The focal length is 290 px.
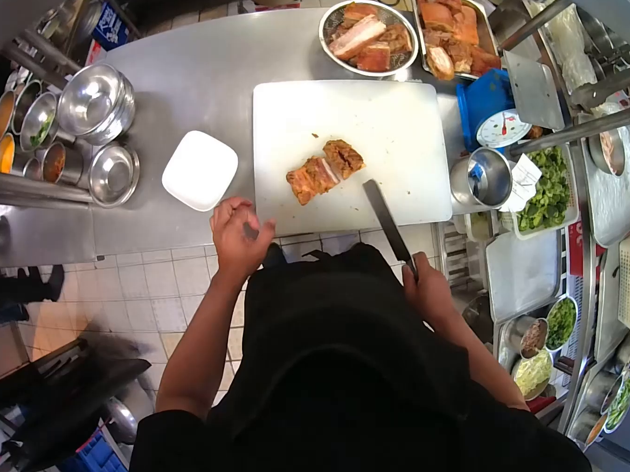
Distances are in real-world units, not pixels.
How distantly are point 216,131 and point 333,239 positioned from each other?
959mm

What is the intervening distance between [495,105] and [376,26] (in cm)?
32.3

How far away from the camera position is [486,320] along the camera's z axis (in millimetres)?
1310

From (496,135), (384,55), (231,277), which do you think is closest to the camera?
(231,277)

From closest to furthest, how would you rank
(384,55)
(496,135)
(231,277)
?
(231,277) < (384,55) < (496,135)

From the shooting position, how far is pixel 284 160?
60.1cm

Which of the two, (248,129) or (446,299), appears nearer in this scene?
(446,299)

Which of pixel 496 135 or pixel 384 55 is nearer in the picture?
pixel 384 55

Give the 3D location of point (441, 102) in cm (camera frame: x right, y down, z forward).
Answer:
(31.4, -33.1, 61.5)

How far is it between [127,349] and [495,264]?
2081mm

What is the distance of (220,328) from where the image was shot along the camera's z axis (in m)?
0.430

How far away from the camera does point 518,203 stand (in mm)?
616

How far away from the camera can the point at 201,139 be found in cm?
54.6

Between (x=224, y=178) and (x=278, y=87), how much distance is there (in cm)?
24.1

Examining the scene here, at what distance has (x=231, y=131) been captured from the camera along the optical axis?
602 mm

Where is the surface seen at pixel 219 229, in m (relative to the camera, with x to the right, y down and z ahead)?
(-0.159, -0.009, 0.465)

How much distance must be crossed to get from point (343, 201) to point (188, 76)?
0.496m

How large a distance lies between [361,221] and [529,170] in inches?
17.94

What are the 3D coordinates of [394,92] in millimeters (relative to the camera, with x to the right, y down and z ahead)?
(186, -340, 605)

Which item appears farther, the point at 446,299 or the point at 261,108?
the point at 261,108

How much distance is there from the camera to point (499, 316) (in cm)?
90.1

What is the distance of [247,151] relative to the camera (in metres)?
0.602

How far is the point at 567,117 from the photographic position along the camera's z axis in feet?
1.555
